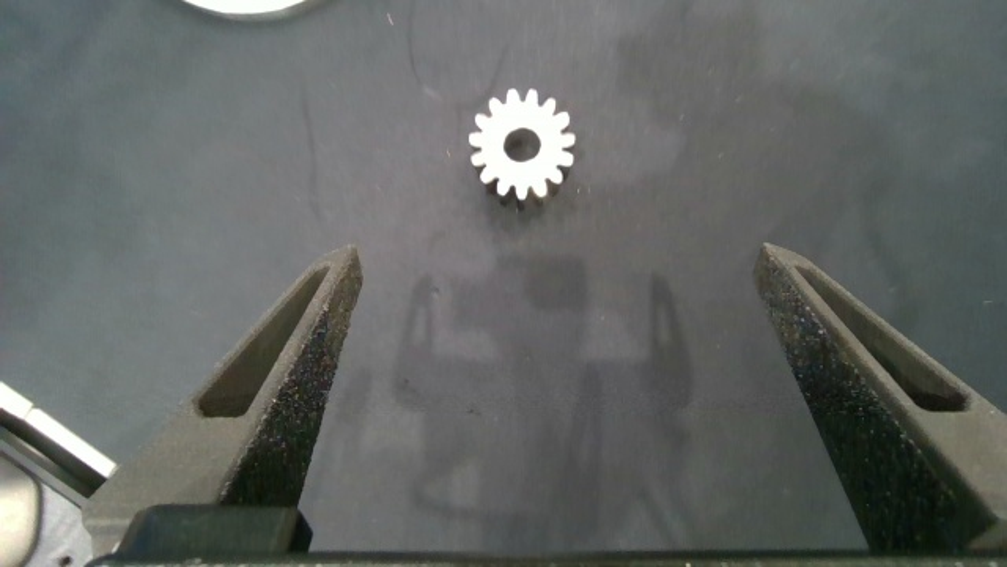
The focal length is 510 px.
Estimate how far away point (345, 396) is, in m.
0.234
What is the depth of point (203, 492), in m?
0.066
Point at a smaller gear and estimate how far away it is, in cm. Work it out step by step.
Position in the image: (523, 142)
Edges: (487, 183), (555, 108)
Size in the image = sqrt((555 - 487)^2 + (183 - 108)^2) = 101 px
Physical size: about 3.9 cm
Distance from the camera = focal length * physical size / size in the image = 510 * 3.9 / 101 = 19.7 cm
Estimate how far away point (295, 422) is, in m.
0.088
